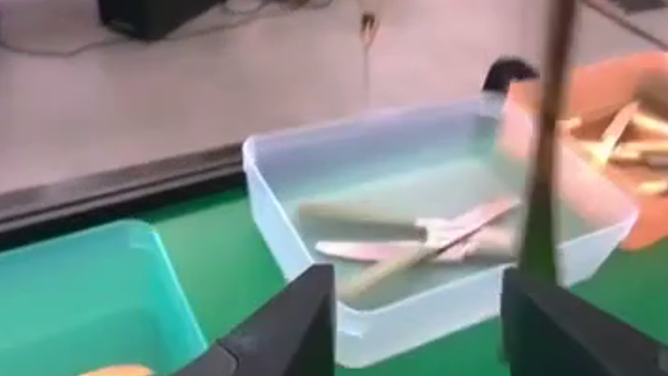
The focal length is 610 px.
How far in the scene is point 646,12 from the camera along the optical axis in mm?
3529

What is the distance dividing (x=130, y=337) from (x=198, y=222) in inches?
4.62

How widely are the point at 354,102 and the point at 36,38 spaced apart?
1.298 m

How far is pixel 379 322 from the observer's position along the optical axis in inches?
14.18

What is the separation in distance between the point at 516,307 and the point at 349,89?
93.70 inches

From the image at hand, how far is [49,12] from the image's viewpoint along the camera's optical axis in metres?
2.662

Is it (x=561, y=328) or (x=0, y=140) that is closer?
(x=561, y=328)

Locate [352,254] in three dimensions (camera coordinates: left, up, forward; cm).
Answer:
(-1.5, -5.2, 47.7)

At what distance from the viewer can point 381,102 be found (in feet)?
7.824

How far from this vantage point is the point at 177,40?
8.487ft

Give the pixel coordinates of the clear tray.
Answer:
(324, 190)

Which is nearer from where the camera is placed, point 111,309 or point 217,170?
point 111,309

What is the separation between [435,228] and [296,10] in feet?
8.632

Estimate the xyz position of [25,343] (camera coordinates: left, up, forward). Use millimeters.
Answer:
(194, -98, 392)

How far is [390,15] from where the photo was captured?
305.9cm

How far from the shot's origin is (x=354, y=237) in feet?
1.614

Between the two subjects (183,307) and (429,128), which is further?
(429,128)

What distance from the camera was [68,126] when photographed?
204.6 cm
